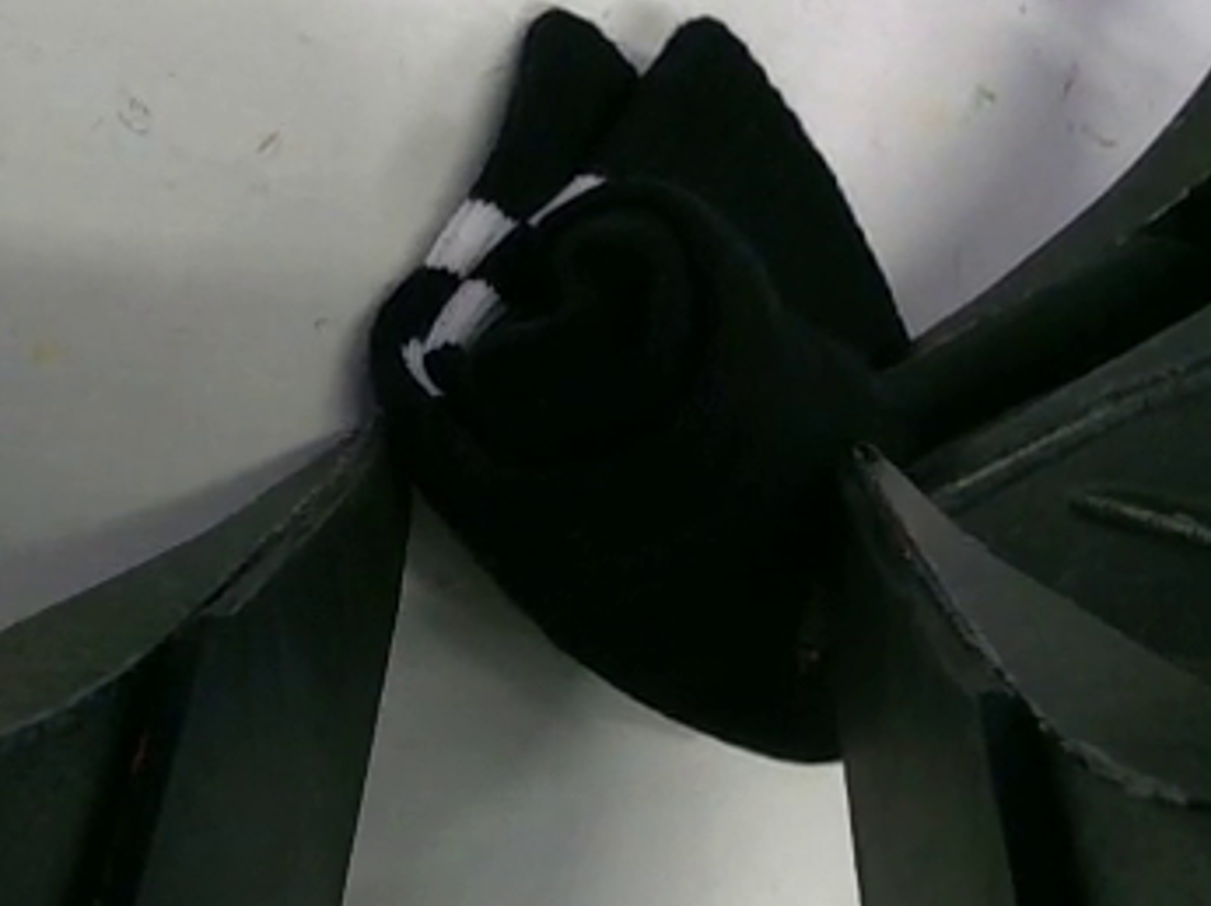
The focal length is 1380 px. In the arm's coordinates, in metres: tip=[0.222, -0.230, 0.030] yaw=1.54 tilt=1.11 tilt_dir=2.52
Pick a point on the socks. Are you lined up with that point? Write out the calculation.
Socks: pixel (677, 309)
Where the gripper would land, going straight down: (609, 465)
Error right in the image ≈ 0.004 m
Error up in the image ≈ 0.017 m
Image right, in the arm's axes = (cos(yaw), sin(yaw)) = (cos(1.54), sin(1.54)) = (0.031, 1.000)
Image up, in the arm's axes = (-sin(yaw), cos(yaw)) = (-1.000, 0.031)
Move = error right × image right + error up × image up = 0.004 × (0.031, 1.000) + 0.017 × (-1.000, 0.031) = (-0.017, 0.005) m
Goal = tip + move = (0.222, -0.230) + (-0.017, 0.005) = (0.205, -0.225) m
Distance to move = √((-0.017)² + 0.005²) = 0.018 m
Lined up (within 0.02 m)? 0.018 < 0.02, so yes
